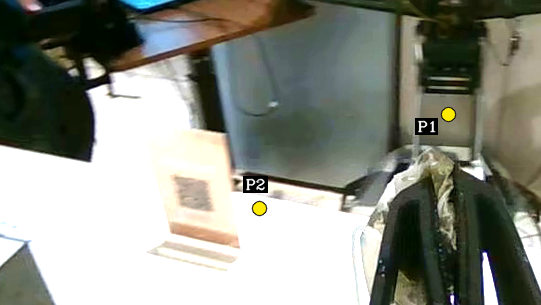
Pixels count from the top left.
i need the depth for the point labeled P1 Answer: ~1.44 m
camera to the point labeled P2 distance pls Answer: ~0.77 m
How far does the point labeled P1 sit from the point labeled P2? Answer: ~0.82 m
